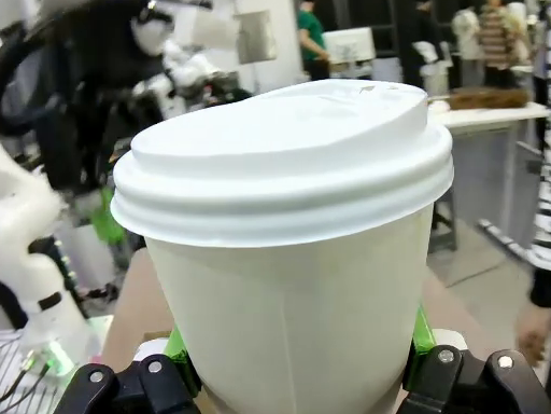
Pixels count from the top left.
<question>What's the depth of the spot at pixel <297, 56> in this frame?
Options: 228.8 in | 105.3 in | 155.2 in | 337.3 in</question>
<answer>228.8 in</answer>
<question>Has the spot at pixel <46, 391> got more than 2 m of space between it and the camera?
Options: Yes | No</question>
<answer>No</answer>
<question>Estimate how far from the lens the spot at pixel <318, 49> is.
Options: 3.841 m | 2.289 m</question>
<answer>3.841 m</answer>
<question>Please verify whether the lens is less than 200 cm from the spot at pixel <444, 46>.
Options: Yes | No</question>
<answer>No</answer>
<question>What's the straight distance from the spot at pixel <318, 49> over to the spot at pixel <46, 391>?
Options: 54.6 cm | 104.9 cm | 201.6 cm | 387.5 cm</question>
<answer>387.5 cm</answer>
